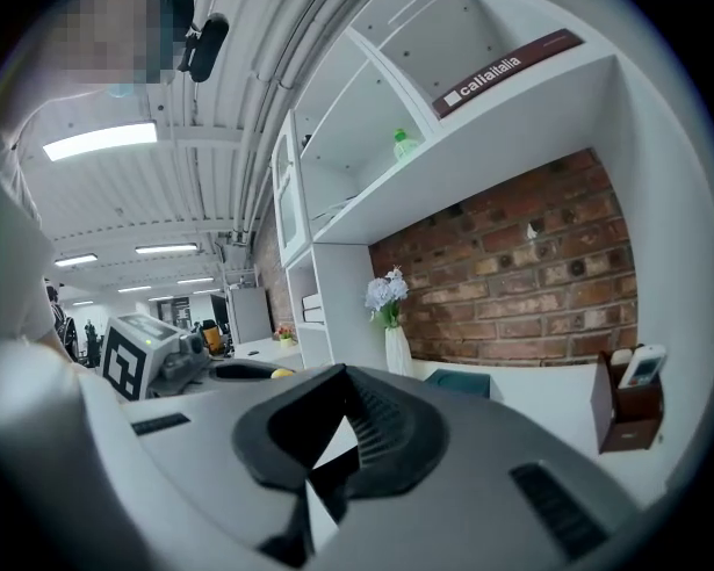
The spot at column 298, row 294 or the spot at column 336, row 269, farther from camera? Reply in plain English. I'd go with the spot at column 298, row 294.
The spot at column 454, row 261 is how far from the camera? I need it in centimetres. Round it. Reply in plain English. Its depth is about 49 cm.
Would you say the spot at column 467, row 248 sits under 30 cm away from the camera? No
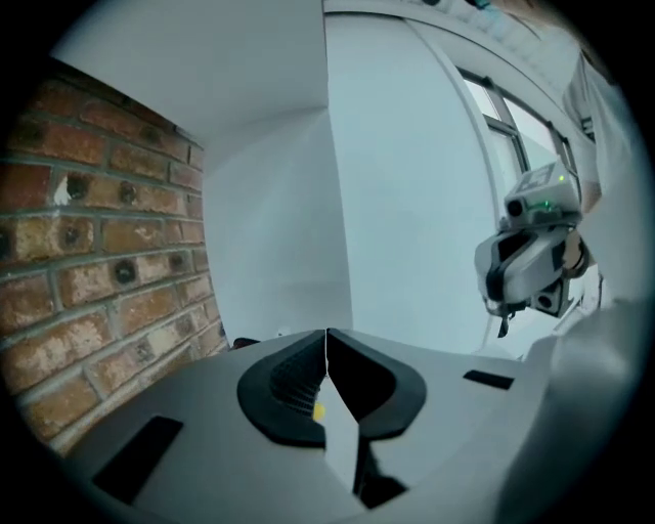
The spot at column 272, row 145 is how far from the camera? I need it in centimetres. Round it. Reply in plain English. Its depth is about 21 cm.
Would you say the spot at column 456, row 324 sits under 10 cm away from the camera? No
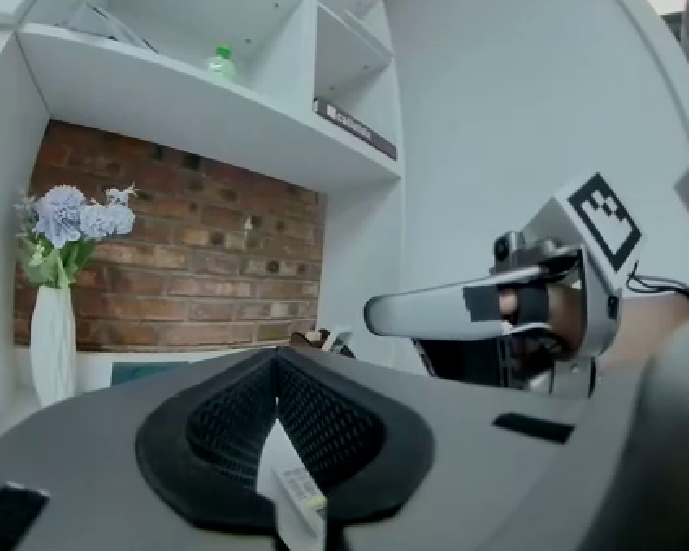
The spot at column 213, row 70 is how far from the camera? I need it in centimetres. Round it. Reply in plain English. Its depth is about 30 cm.
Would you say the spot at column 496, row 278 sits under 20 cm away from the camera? Yes
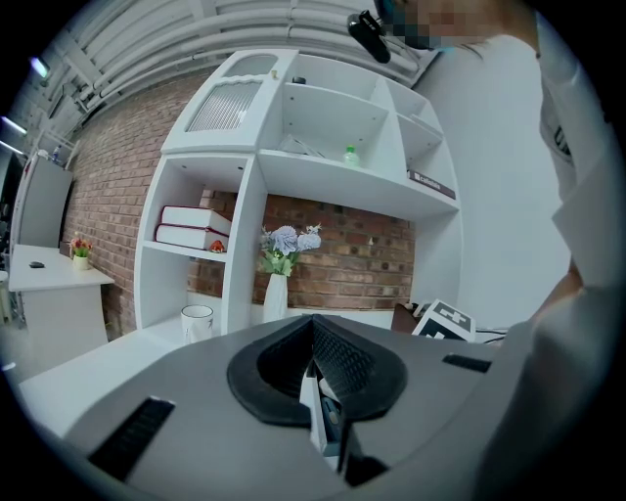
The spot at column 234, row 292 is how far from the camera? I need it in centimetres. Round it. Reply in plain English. Its depth is about 31 cm.
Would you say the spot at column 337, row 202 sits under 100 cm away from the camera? Yes
